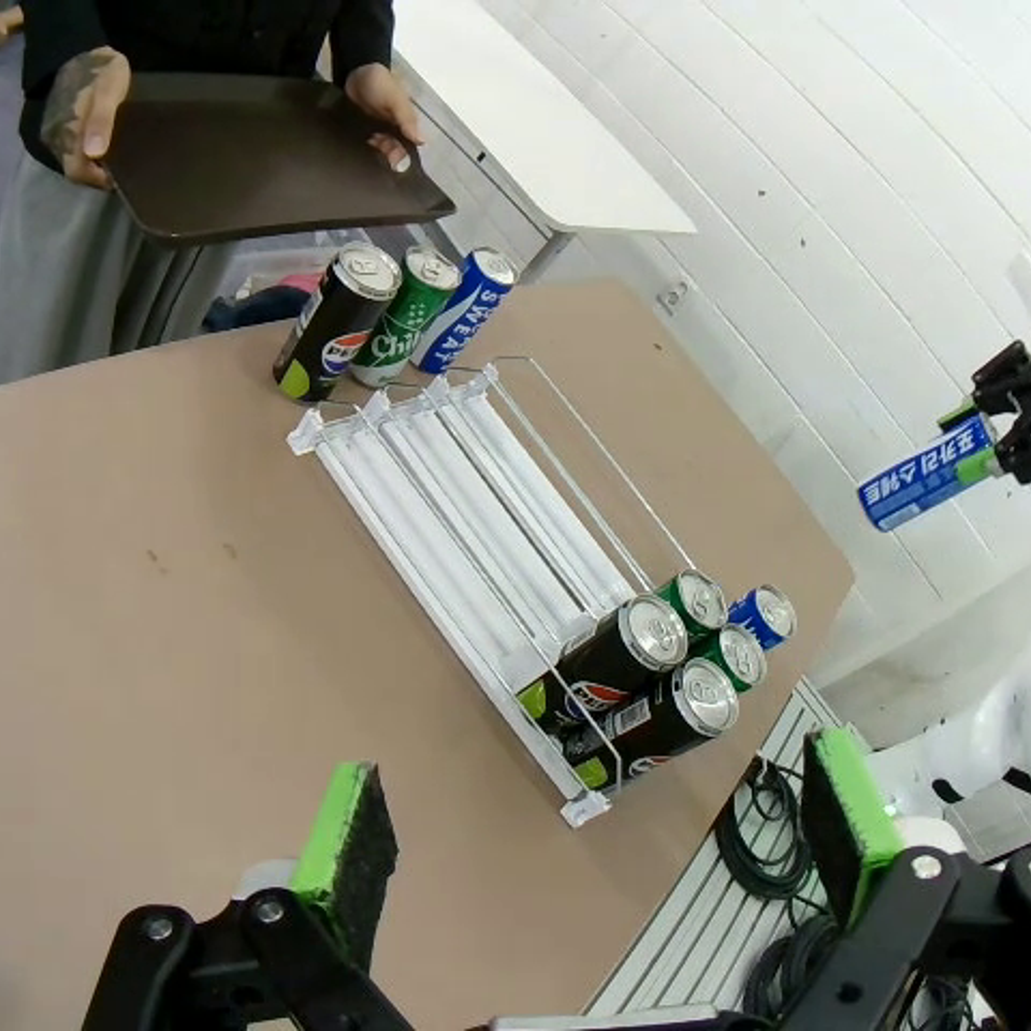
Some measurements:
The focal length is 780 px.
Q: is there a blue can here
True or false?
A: true
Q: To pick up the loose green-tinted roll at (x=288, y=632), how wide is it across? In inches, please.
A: I can't tell, because I don't see any loose green-tinted roll.
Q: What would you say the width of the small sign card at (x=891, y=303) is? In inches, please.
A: I don't see the small sign card anywhere in the frame.
